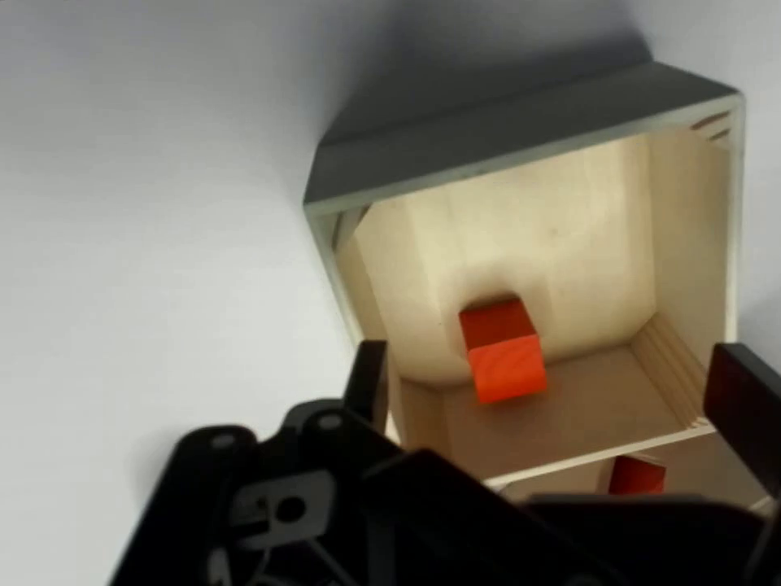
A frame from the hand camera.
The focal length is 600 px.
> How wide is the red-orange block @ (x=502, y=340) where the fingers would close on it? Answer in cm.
Somewhere near 3.0 centimetres.
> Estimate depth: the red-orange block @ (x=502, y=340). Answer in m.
Depth: 0.247 metres.
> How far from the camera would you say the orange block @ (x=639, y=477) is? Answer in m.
0.274 metres, roughly.
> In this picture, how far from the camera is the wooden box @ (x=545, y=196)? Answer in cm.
24.5 centimetres.
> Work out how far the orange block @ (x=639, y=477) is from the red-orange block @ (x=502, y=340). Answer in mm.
My estimate is 97 millimetres.
